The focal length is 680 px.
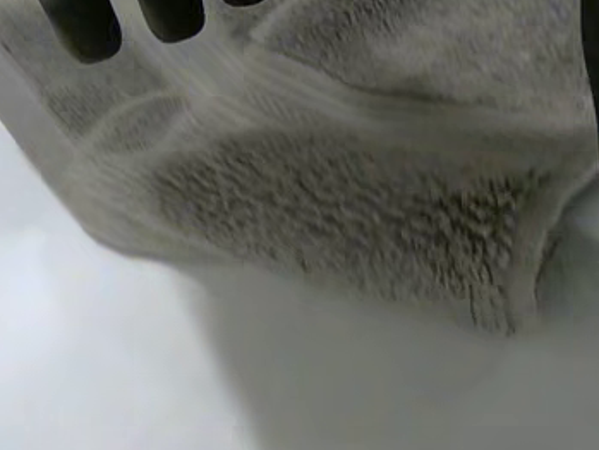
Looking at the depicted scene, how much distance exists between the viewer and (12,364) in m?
0.222

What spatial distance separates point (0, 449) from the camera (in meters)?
0.196

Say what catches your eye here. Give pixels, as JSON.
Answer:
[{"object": "towel", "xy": [371, 179]}]

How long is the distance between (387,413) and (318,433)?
1.5 centimetres

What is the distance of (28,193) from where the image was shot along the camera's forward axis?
12.43 inches

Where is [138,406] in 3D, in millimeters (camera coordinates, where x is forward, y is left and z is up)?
(177, 40, -46)

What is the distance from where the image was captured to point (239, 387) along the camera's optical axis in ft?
0.537

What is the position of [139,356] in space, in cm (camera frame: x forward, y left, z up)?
(18.9, 4.3, -3.5)

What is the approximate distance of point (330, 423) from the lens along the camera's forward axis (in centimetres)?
14.6

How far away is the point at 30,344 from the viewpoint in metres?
0.224

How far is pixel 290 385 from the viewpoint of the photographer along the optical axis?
157mm

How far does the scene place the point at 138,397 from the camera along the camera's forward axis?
7.06 inches
